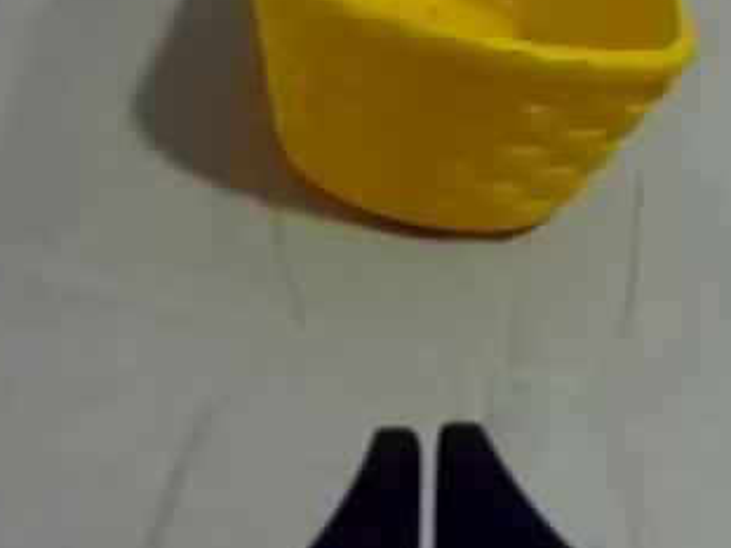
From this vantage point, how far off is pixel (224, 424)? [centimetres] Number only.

32.5

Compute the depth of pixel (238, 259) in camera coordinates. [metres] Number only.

0.382

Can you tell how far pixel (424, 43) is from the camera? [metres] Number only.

0.323

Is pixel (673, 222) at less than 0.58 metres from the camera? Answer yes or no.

yes

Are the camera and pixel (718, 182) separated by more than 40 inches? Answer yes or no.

no

